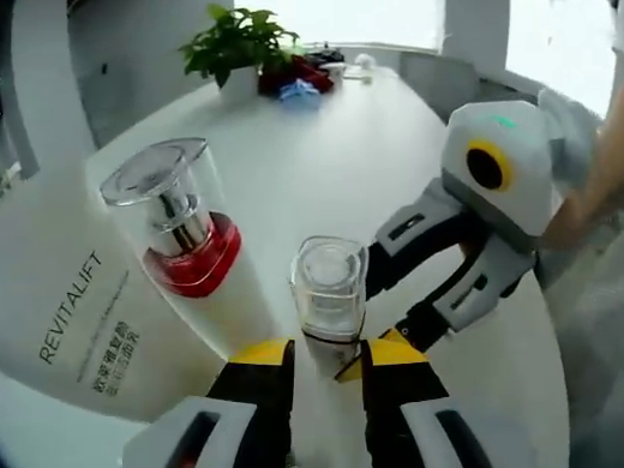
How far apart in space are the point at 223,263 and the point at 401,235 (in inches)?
4.23

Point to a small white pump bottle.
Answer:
(329,291)

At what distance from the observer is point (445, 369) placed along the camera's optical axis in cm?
15.9

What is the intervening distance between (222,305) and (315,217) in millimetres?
211

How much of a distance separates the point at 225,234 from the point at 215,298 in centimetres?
2.6

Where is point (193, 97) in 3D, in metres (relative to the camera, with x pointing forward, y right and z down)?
(1.019, -0.585, -0.664)

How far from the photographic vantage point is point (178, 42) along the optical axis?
156.7 cm

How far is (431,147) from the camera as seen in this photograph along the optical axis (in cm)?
42.4

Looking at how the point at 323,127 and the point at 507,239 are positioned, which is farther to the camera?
the point at 323,127

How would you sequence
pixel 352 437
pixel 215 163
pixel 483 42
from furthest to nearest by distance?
pixel 483 42, pixel 215 163, pixel 352 437

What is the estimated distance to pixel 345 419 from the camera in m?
0.143

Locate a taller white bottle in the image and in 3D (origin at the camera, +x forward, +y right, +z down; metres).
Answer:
[180, 237], at (0.081, -0.046, 0.001)

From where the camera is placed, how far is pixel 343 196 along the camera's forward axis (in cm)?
32.5

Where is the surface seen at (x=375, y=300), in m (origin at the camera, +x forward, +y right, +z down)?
(0.213, 0.055, 0.058)

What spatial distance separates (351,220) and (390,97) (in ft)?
2.027

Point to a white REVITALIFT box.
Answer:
(69, 315)

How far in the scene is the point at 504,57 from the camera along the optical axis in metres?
1.251

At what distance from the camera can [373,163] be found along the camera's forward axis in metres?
0.383

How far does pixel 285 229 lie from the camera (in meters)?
0.286

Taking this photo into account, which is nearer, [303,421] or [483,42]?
[303,421]

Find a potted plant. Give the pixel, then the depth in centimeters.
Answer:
(239, 47), 56.3 centimeters

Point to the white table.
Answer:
(307, 151)
